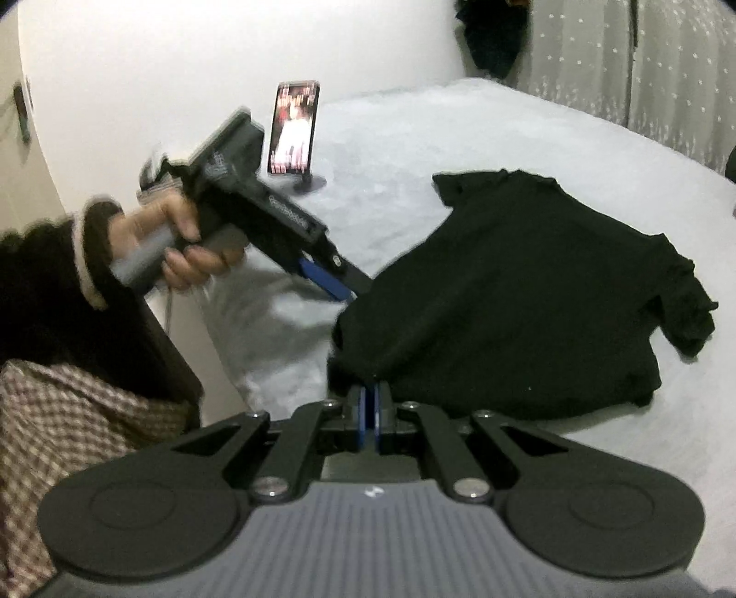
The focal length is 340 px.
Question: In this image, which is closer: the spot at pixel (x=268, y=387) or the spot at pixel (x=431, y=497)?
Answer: The closer one is the spot at pixel (x=431, y=497).

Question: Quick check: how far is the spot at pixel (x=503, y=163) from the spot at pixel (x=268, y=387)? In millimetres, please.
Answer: Approximately 599 mm.

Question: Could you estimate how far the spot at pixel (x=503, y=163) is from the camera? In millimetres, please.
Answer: 605 mm or so.

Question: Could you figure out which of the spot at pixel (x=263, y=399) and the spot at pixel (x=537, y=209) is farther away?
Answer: The spot at pixel (x=537, y=209) is more distant.

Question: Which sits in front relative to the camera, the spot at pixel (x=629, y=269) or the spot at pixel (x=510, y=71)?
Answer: It's the spot at pixel (x=629, y=269).

